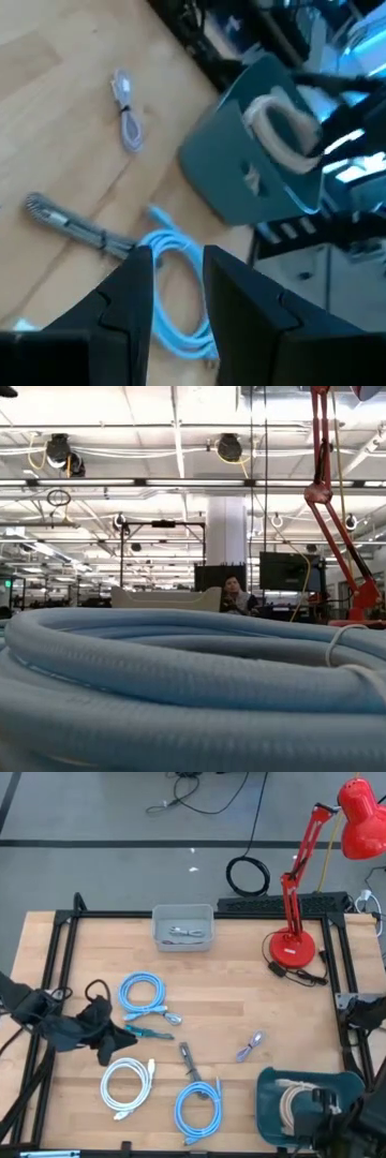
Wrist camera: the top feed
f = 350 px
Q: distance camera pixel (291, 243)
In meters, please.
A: 0.805 m.
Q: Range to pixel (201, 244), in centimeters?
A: It's about 46.9 cm away.
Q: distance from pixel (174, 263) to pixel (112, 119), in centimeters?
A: Estimated: 19.4 cm.
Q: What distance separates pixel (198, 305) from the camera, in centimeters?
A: 41.8 cm.
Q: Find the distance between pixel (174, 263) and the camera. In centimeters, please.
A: Roughly 41.4 cm from the viewpoint.
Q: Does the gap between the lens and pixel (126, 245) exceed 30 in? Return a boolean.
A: False
